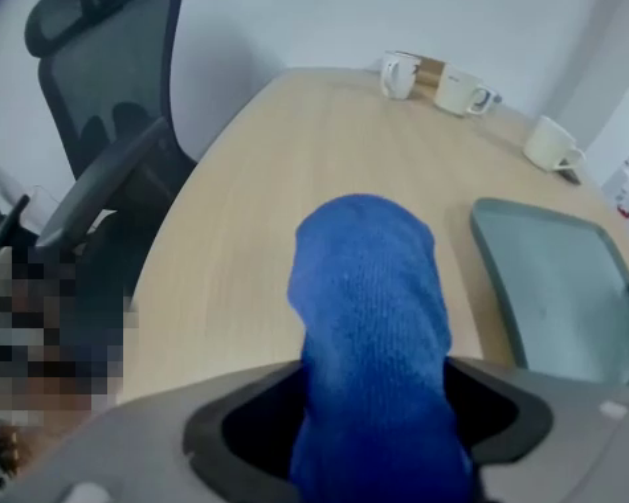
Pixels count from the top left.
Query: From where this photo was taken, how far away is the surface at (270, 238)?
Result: ~153 mm
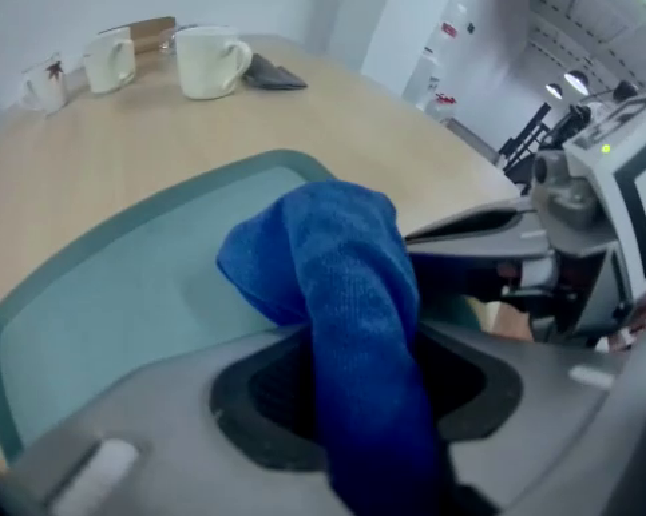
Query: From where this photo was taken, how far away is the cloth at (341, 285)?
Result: ~88 mm
